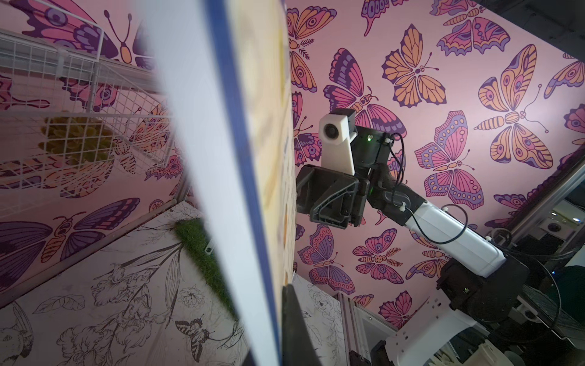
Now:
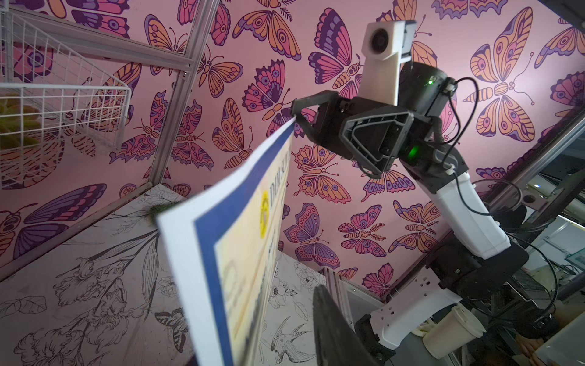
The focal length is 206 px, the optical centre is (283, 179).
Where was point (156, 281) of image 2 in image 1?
[177, 290]
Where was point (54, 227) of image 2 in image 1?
[94, 235]
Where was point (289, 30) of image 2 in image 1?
[306, 67]
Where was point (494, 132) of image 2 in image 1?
[509, 158]
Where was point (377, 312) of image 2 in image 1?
[392, 337]
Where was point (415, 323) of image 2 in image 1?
[434, 352]
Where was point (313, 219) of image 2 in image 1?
[328, 240]
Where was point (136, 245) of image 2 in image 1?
[162, 256]
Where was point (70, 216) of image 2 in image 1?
[108, 225]
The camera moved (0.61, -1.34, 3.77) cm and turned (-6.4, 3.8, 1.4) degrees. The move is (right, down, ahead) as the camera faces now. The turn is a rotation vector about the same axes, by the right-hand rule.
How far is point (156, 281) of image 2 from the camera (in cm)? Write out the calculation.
Match in image 1: (177, 290)
Lens distortion: small, but non-square pixels can throw off triangulation
Depth ≈ 48.0 cm
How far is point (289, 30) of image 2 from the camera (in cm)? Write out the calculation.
Match in image 1: (306, 67)
Lens distortion: small, but non-square pixels can throw off triangulation
Depth ≈ 57.3 cm
